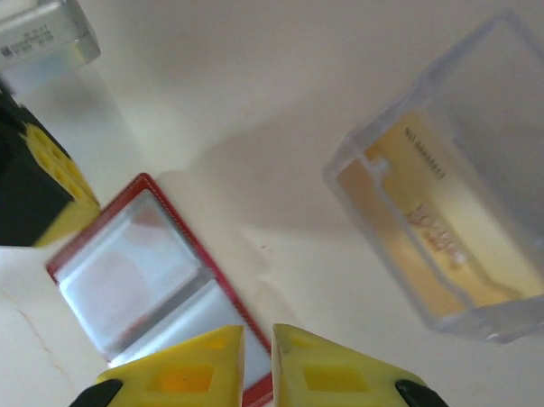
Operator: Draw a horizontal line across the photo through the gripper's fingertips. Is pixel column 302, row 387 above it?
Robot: No.
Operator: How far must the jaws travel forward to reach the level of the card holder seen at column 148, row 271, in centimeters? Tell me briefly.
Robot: Something like 11.2 centimetres.
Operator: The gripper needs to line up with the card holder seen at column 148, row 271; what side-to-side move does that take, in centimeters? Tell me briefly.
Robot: Approximately 6.8 centimetres to the left.
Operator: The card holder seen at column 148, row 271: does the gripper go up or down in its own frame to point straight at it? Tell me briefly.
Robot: You'd move down.
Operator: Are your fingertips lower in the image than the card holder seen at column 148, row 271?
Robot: Yes.
